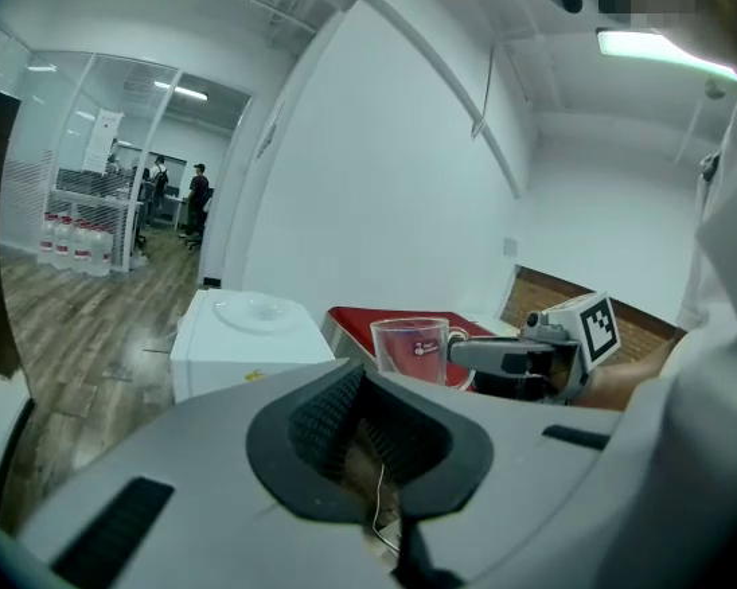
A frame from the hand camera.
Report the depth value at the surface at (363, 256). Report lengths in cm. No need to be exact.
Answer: ~88cm
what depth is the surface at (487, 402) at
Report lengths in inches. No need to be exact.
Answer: ~3in
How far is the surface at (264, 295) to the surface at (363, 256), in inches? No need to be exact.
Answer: ~20in
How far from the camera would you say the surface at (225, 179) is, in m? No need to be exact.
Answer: ~1.76m
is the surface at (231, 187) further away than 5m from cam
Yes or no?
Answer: No
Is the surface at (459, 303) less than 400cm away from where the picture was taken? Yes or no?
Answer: Yes
